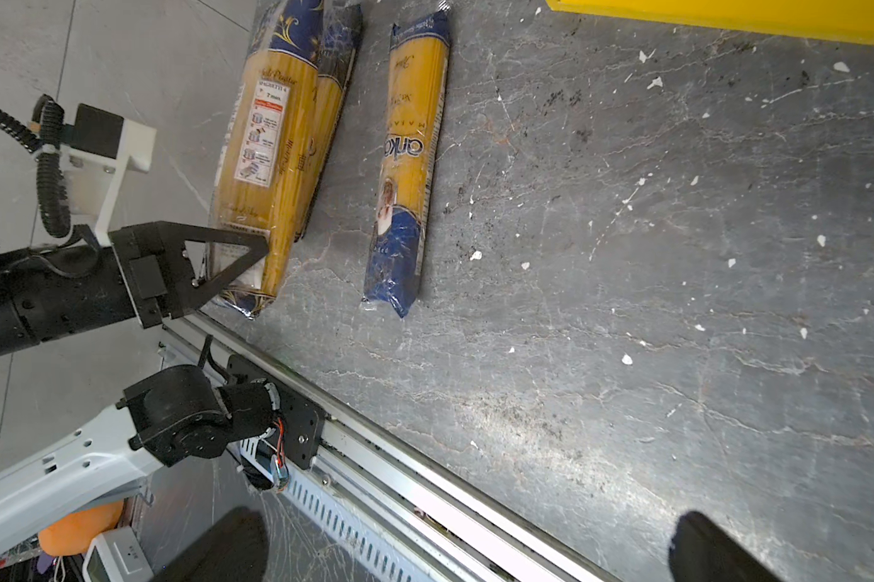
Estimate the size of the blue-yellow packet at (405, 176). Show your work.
True span ~ 26.8 cm
Opposite edges: (392, 306), (423, 17)
Span in the image = sqrt((423 - 392)**2 + (306 - 17)**2) = 291 px
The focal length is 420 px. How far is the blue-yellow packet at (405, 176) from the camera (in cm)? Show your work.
Depth = focal length * true span / span in the image = 420 * 26.8 / 291 = 38.7 cm
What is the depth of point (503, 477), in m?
0.376
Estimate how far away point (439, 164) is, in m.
0.435
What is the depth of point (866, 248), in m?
0.260
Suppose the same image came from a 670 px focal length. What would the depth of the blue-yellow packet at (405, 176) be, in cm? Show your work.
Depth = focal length * true span / span in the image = 670 * 26.8 / 291 = 61.7 cm
